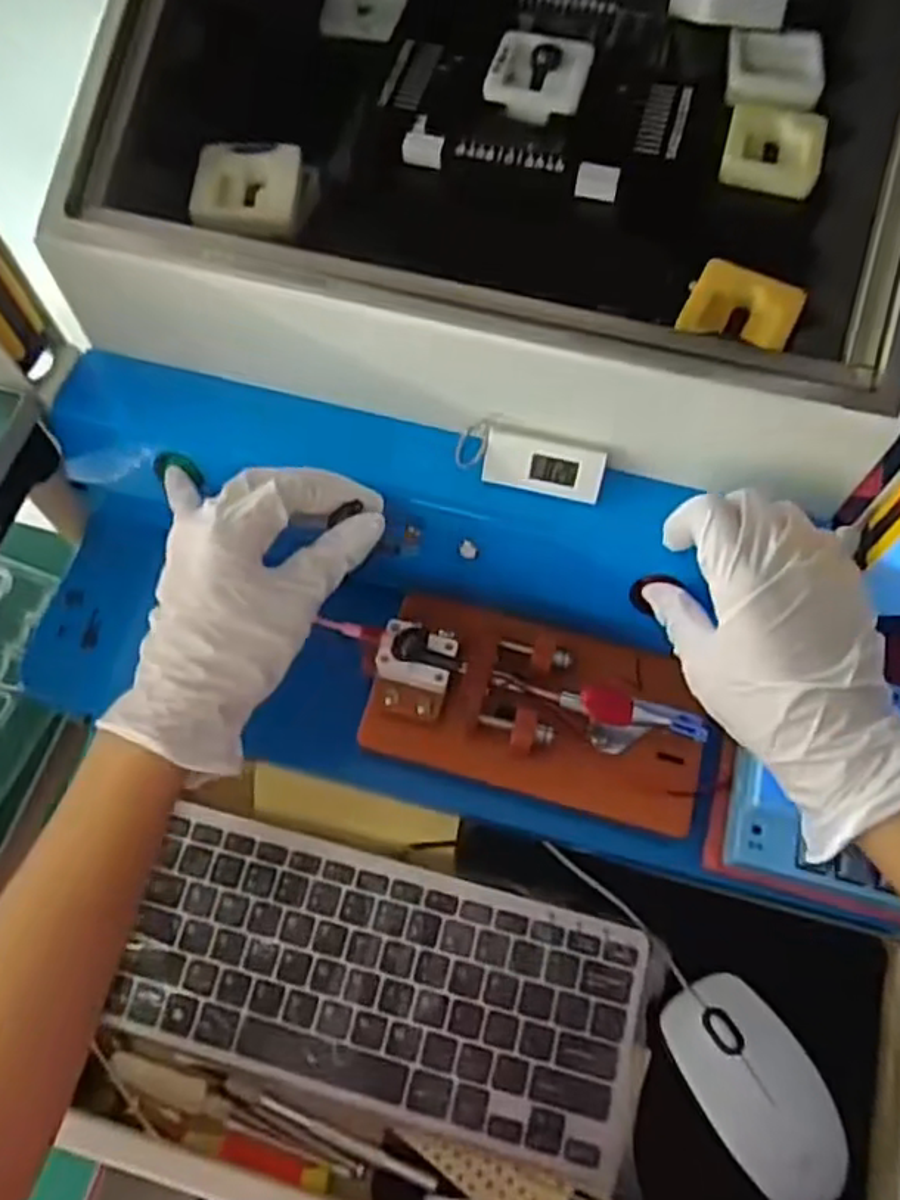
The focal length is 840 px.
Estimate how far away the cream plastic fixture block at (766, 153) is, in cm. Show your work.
Endpoints: (726, 138), (823, 160)
Real size ~ 5.2 cm
Size in pixels = sqrt((823 - 726)**2 + (160 - 138)**2) = 99 px
Depth = focal length * real size / size in pixels = 840 * 5.2 / 99 = 44.1 cm
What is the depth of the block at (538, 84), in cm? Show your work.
Endpoints: (490, 64), (583, 92)
Real size ~ 5.1 cm
Size in pixels = sqrt((583 - 490)**2 + (92 - 64)**2) = 97 px
Depth = focal length * real size / size in pixels = 840 * 5.1 / 97 = 44.2 cm
